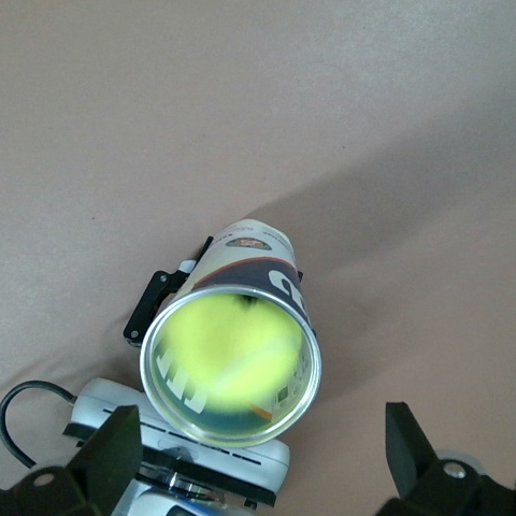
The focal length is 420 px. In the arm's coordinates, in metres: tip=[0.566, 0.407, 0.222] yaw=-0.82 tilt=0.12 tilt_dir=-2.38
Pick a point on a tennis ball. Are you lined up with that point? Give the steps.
Tennis ball: at (235, 343)
Going straight down, the gripper lands at: (268, 361)
Gap right in the image ≈ -0.015 m
Gap up in the image ≈ 0.010 m
Image right, in the arm's axes = (cos(yaw), sin(yaw)) = (cos(-0.82), sin(-0.82)) = (0.682, -0.731)
Image up, in the arm's axes = (-sin(yaw), cos(yaw)) = (0.731, 0.682)
Move = gap right × image right + gap up × image up = -0.015 × (0.682, -0.731) + 0.010 × (0.731, 0.682) = (-0.003, 0.018) m
Target = tip + move = (0.566, 0.407) + (-0.003, 0.018) = (0.563, 0.425) m
Distance to move = √((-0.003)² + 0.018²) = 0.018 m
Lined up (within 0.02 m)? 0.018 < 0.02, so yes
